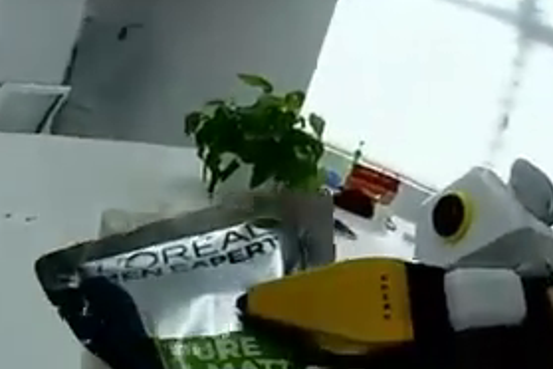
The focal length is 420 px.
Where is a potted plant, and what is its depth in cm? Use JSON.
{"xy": [264, 133], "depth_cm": 99.9}
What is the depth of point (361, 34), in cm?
237.7
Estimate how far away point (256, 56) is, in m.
2.702
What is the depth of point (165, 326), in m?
0.121
